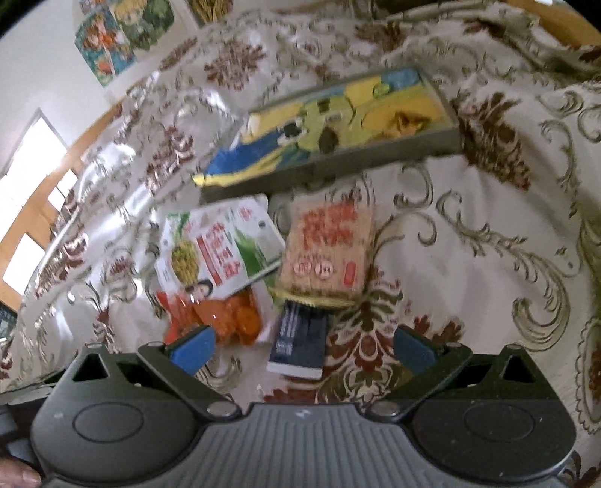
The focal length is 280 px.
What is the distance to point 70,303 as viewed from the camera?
12.39 inches

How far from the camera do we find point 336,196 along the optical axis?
1.005 ft

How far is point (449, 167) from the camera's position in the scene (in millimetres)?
257

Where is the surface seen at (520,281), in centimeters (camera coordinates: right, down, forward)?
(17.8, 1.7, 18.0)

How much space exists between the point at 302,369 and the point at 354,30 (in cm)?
69.6

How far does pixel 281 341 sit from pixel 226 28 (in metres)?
0.836

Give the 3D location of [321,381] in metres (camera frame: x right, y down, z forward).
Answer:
(0.013, 0.092, 0.200)

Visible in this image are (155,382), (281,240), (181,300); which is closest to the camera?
(155,382)

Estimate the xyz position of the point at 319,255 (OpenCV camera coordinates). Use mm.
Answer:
(12, -5, 244)

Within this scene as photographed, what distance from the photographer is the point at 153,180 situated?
50.1 centimetres

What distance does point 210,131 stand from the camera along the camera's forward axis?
52.6cm

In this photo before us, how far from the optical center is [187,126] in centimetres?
54.1

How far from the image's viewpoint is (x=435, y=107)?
0.325 metres

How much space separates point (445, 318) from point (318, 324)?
0.346 feet

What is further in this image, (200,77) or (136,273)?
(200,77)

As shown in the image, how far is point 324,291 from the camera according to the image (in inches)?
8.98

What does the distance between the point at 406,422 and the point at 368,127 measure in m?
0.390

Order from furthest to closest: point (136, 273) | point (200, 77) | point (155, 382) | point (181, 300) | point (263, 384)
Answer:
point (200, 77), point (136, 273), point (181, 300), point (263, 384), point (155, 382)

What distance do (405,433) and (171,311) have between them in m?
0.277

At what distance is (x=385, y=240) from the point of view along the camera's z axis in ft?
0.813

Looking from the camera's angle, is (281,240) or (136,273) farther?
(136,273)

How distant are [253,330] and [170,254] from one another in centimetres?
15.9

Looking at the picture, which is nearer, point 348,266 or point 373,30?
point 348,266
